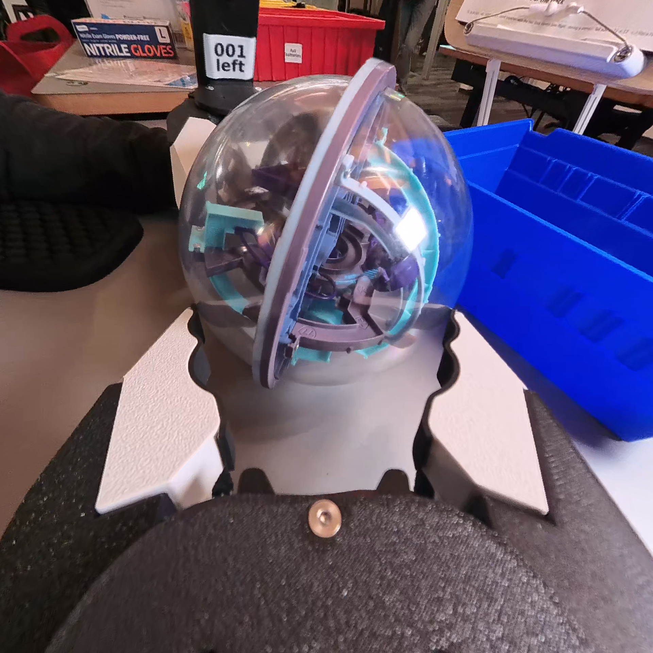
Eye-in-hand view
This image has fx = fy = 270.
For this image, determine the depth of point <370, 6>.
113.5 inches
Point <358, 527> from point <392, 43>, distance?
149.4 inches
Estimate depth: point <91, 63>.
25.3 inches
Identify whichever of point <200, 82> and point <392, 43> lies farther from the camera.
Point <392, 43>
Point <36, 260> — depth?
9.6 inches
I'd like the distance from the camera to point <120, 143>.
11.0 inches
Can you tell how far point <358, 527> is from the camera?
1.9 inches
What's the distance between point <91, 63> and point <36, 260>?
29.3 inches
